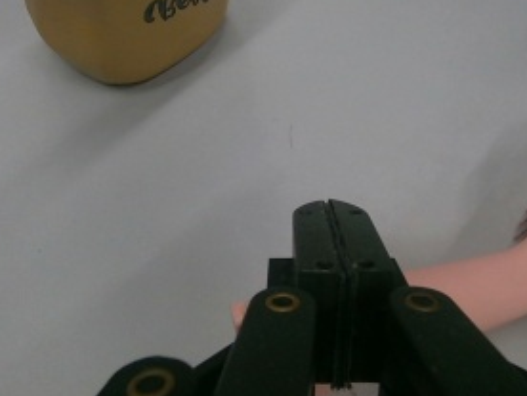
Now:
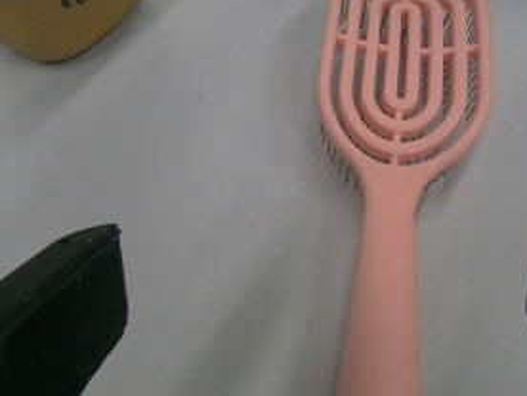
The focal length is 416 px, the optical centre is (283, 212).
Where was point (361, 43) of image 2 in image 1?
moved
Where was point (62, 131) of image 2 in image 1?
[122, 167]
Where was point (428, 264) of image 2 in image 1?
out of view
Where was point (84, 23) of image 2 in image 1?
[164, 44]
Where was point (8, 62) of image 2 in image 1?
[67, 80]
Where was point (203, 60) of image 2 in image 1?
[294, 97]
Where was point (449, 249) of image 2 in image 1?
out of view
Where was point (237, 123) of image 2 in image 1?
[334, 176]
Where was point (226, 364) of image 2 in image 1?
out of view
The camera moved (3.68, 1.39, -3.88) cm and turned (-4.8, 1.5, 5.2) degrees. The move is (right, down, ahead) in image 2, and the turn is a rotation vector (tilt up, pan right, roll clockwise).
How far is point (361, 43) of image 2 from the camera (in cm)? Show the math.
Same point in image 1: it moved, so can't triangulate
Depth ≈ 18.4 cm
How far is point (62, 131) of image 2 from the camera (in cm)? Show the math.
Same point in image 1: (122, 167)
Lens distortion: small
Corrected for the turn = (122, 167) rotated by (4.8, -1.5, -5.2) degrees = (102, 146)
Parallax in x = 102 − 62 = 40 px
Pixels from centre = 102 − 283 = -181 px
Depth = (focal length × move right − pixels from centre × move ahead) / parallax = (416 × 3.68 − (-181) × (-3.88)) / 40 = (1530.88 − 702.28) / 40 = 828.6 / 40 = 20.7 cm
